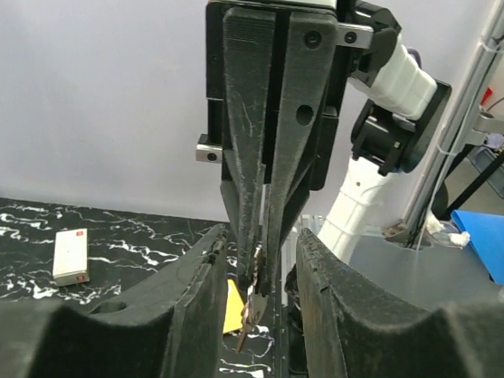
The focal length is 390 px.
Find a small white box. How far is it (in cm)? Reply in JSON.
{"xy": [70, 256], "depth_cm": 71.5}
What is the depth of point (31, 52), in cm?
70.5
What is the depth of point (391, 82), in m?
0.399
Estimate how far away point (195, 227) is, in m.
0.869
